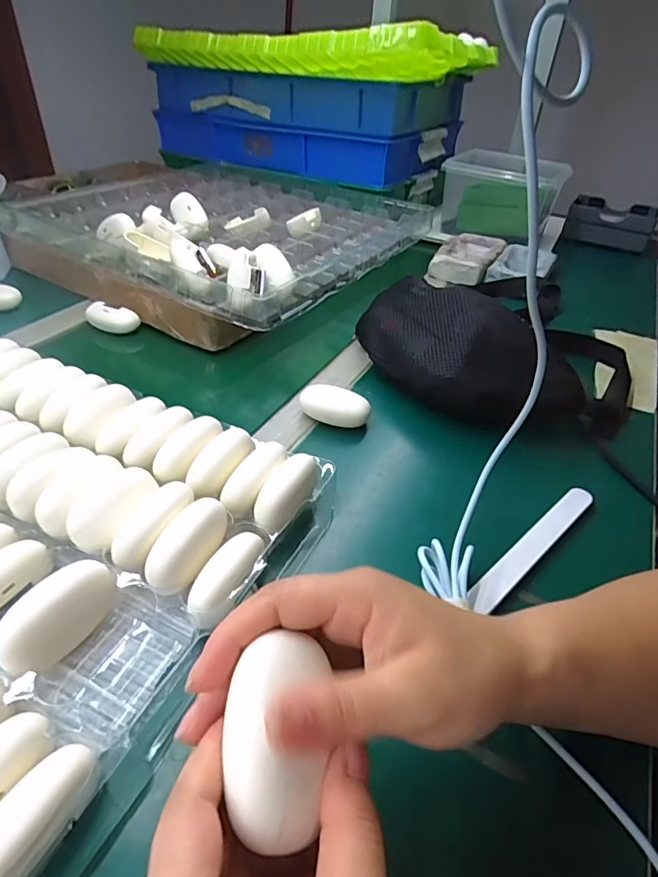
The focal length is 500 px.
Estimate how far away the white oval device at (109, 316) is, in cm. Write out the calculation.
Endpoints: (85, 311), (140, 324)
Actual size ≈ 6.9 cm
Size in pixels = √((140 - 85)² + (324 - 311)²) = 57 px
Depth = focal length × actual size / size in pixels = 500 × 6.9 / 57 = 60.5 cm
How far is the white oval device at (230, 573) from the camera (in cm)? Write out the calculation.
Endpoints: (258, 535), (191, 613)
Actual size ≈ 6.8 cm
Size in pixels = √((258 - 191)² + (613 - 535)²) = 103 px
Depth = focal length × actual size / size in pixels = 500 × 6.8 / 103 = 33.0 cm
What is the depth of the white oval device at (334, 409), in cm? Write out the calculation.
Endpoints: (299, 396), (369, 416)
Actual size ≈ 7.1 cm
Size in pixels = √((369 - 299)² + (416 - 396)²) = 73 px
Depth = focal length × actual size / size in pixels = 500 × 7.1 / 73 = 48.6 cm
